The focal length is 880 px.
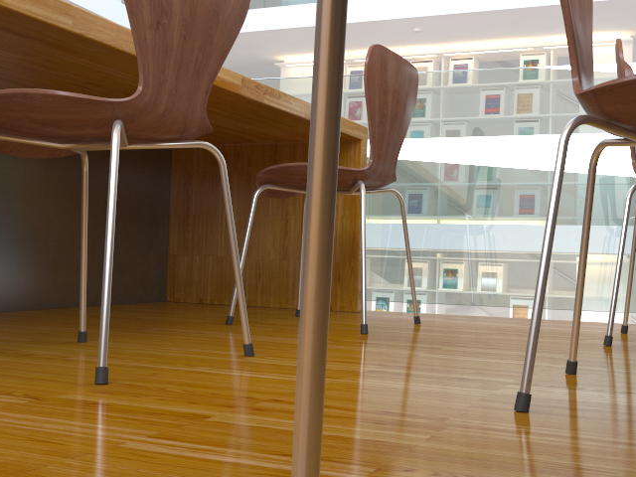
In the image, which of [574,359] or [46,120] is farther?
[574,359]

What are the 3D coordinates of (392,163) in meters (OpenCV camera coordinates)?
(0.19, -0.20, 2.31)

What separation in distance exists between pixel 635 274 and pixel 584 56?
1.58 metres

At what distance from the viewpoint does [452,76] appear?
2885mm

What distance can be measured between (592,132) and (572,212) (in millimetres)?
254

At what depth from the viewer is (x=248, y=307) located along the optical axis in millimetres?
2941

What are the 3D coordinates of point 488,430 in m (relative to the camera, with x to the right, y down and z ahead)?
(0.18, 0.20, 0.92)

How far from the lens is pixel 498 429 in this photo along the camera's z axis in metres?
0.93

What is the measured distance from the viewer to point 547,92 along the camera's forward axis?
110 inches

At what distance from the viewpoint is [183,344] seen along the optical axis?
170 centimetres

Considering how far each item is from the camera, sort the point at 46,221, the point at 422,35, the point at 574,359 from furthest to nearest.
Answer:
the point at 422,35, the point at 46,221, the point at 574,359

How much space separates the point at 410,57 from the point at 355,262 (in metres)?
6.54

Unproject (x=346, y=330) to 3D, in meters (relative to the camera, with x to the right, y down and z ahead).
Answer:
(0.07, 0.22, 2.14)

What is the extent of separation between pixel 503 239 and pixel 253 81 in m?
1.07

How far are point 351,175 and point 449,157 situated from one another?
0.82 meters

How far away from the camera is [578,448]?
0.85 meters

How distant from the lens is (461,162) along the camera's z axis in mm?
2868

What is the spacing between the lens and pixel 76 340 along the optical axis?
171 cm

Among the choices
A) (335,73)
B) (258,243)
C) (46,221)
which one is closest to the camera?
(335,73)

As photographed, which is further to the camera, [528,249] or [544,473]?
[528,249]

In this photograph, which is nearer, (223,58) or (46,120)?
(46,120)

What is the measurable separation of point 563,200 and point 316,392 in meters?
2.52

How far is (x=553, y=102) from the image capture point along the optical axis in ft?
9.11
